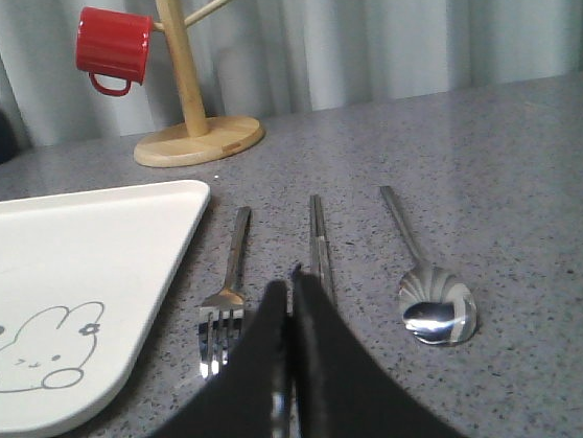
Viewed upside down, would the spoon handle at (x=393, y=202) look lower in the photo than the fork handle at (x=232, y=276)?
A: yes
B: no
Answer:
A
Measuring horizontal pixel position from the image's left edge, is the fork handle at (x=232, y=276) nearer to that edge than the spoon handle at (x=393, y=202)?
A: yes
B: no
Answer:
A
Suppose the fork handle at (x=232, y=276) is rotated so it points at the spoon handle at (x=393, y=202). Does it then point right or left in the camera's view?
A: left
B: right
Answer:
B
